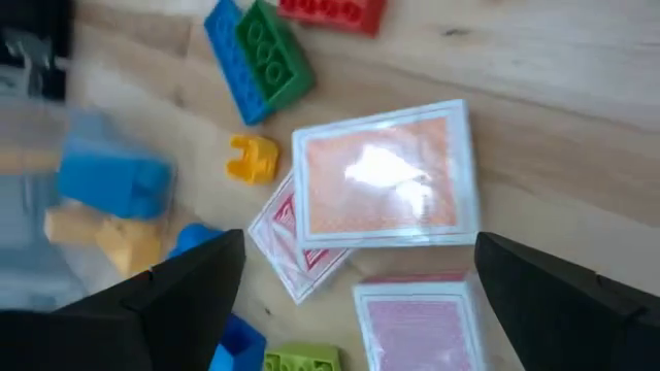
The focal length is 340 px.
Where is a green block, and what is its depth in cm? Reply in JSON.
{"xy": [278, 63], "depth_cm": 21.2}
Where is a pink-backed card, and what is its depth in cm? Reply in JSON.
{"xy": [416, 308], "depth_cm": 17.3}
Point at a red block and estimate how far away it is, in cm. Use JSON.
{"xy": [354, 15], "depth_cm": 18.2}
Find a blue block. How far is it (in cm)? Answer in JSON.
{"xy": [225, 15], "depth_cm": 25.0}
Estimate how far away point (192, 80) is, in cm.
30.0
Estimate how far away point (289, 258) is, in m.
0.22
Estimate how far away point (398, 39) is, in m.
0.19
